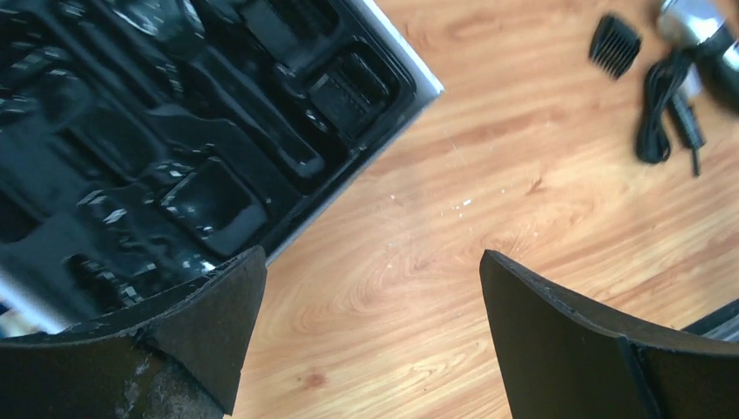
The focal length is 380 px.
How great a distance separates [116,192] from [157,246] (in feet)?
0.125

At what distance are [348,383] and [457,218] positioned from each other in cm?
16.7

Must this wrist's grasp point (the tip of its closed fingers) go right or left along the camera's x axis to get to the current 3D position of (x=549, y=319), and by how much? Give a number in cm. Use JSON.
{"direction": "right", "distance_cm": 4.4}

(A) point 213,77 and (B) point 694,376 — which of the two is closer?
(B) point 694,376

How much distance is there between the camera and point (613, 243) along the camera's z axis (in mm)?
383

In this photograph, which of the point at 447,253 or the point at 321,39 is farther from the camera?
the point at 447,253

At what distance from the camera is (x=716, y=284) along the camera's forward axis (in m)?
0.425

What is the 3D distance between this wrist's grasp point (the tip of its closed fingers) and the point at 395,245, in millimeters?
170

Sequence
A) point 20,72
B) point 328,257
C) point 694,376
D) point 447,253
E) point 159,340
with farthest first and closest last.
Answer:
point 447,253 → point 328,257 → point 20,72 → point 159,340 → point 694,376

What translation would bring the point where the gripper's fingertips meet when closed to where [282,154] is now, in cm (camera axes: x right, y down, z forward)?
(-5.9, -5.5, 9.4)

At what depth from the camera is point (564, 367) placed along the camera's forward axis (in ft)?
0.278

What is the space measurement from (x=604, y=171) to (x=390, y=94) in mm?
256

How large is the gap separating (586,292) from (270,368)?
1.005 feet

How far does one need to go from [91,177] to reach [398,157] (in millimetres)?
214

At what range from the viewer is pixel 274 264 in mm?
292

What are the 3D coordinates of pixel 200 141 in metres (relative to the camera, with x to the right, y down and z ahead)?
(-0.107, -0.044, 0.229)

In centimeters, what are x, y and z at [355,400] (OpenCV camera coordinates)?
(-1.8, 15.4, 31.0)

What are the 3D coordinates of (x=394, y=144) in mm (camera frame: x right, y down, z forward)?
(15, -58, 319)

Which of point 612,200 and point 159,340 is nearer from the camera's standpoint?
point 159,340

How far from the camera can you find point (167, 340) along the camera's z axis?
0.077 metres

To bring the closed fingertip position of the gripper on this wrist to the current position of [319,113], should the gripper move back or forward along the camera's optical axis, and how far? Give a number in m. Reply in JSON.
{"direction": "forward", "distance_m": 0.101}

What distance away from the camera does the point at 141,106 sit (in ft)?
0.722

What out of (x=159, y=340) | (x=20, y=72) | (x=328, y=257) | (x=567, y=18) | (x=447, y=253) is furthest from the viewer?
(x=567, y=18)

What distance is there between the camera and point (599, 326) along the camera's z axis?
7.7cm

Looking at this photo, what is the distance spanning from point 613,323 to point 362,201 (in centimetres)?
24.4

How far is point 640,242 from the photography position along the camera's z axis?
15.51 inches

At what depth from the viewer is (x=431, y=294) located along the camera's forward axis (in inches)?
12.91
